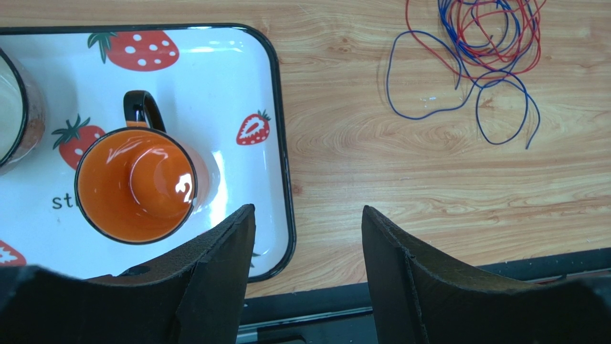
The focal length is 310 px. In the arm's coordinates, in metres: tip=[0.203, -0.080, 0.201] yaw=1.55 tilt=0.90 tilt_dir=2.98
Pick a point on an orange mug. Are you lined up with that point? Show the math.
Orange mug: pixel (141, 178)
Spot straight below the gripper: (278, 194)
Error right in the picture ≈ -0.136 m
Error up in the picture ≈ 0.015 m
Picture right, in the arm's axes = (cos(yaw), sin(yaw)) = (cos(1.55), sin(1.55)) = (0.021, 1.000)
Picture up, in the arm's axes = (-sin(yaw), cos(yaw)) = (-1.000, 0.021)
Move = error right * picture right + error up * picture up = -0.136 * (0.021, 1.000) + 0.015 * (-1.000, 0.021) = (-0.018, -0.136) m
Target = tip + move = (0.203, -0.080) + (-0.018, -0.136) = (0.185, -0.216) m
Length of the move = sqrt((-0.018)^2 + (-0.136)^2) = 0.137 m
Lined up (within 0.02 m)? 0.137 >= 0.02, so no
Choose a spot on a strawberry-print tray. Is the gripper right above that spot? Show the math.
Strawberry-print tray: pixel (204, 66)
Spot straight below the gripper: (278, 194)
Error right in the picture ≈ -0.079 m
Error up in the picture ≈ 0.132 m
Picture right, in the arm's axes = (cos(yaw), sin(yaw)) = (cos(1.55), sin(1.55)) = (0.021, 1.000)
Picture up, in the arm's axes = (-sin(yaw), cos(yaw)) = (-1.000, 0.021)
Move = error right * picture right + error up * picture up = -0.079 * (0.021, 1.000) + 0.132 * (-1.000, 0.021) = (-0.134, -0.076) m
Target = tip + move = (0.203, -0.080) + (-0.134, -0.076) = (0.069, -0.156) m
Length of the move = sqrt((-0.134)^2 + (-0.076)^2) = 0.154 m
Lined up (within 0.02 m)? 0.154 >= 0.02, so no
